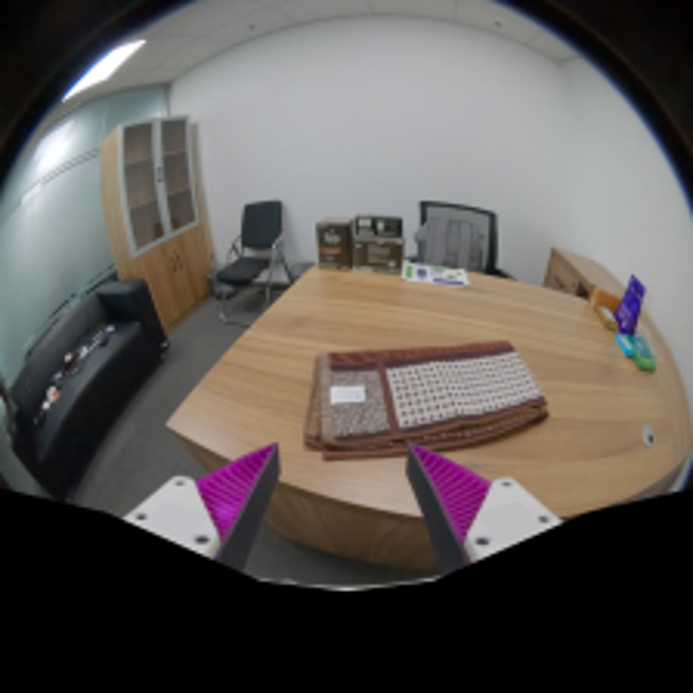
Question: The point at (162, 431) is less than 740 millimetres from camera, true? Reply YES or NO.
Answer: NO.

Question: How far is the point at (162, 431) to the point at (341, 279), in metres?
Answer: About 1.237 metres apart.

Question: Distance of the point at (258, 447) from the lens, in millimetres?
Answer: Roughly 332 millimetres from the viewpoint.

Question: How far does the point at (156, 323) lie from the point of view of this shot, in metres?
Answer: About 1.452 metres from the camera.

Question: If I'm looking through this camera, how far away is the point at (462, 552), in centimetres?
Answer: Close to 6.0 centimetres.

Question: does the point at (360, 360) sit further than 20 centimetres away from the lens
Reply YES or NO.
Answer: YES.

